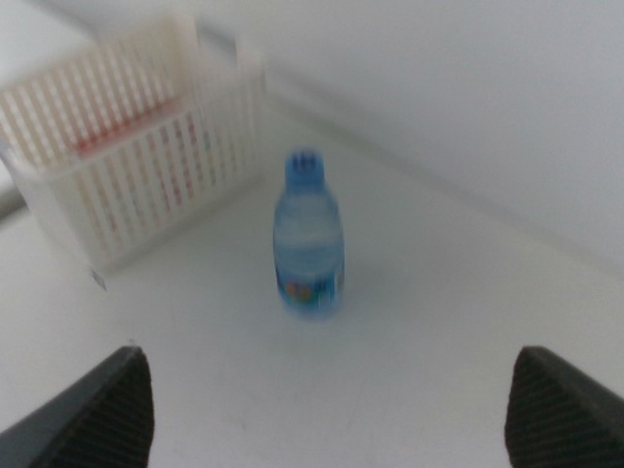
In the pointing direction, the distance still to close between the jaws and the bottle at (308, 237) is 14.2 in.
